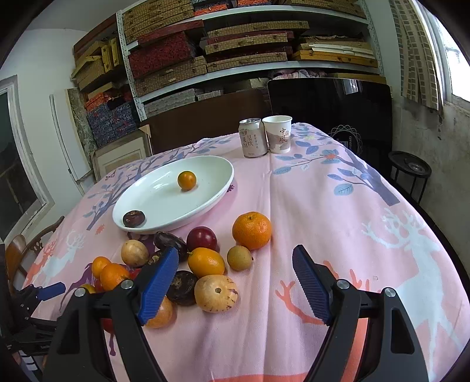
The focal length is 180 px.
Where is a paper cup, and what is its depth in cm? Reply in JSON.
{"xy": [276, 126], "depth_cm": 38.1}
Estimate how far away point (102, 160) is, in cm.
118.5
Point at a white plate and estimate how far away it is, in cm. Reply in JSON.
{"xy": [169, 207], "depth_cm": 32.2}
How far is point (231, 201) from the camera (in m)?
0.31
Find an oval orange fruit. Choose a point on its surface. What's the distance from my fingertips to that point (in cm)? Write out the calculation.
Where the fingertips would meet: at (237, 250), depth ~ 12.9 cm
Oval orange fruit: at (252, 227), depth ~ 19.9 cm
Ahead = object depth - fingertip depth = 19.9 - 12.9 = 7.0 cm
Right of the fingertips ~ 1.7 cm
Down from the fingertips ~ -0.7 cm
Distance = sqrt(ahead**2 + right**2 + down**2) = sqrt(7.0**2 + 1.7**2 + (-0.7)**2) = 7.2 cm
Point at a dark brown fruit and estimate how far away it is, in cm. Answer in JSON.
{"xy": [132, 219], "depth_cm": 26.7}
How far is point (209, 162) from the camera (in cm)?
40.2
